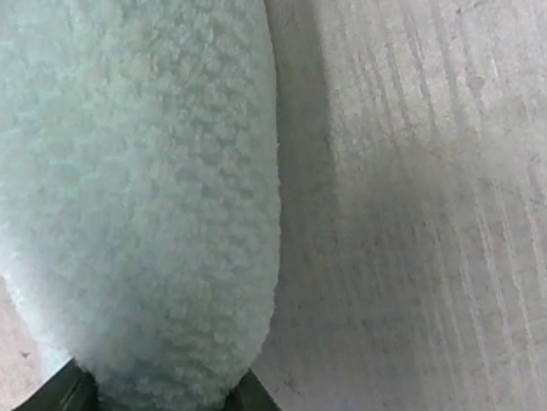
<question>What depth does the camera see point 189,336 at? In mm, please.</question>
<answer>112 millimetres</answer>
<question>What depth does the camera see point 388,368 at? In mm, please.</question>
<answer>147 millimetres</answer>
<question>What depth does the camera see point 474,116 at? In mm, please.</question>
<answer>133 millimetres</answer>
<question>What depth does the camera see point 233,236 at? In mm, please.</question>
<answer>115 millimetres</answer>
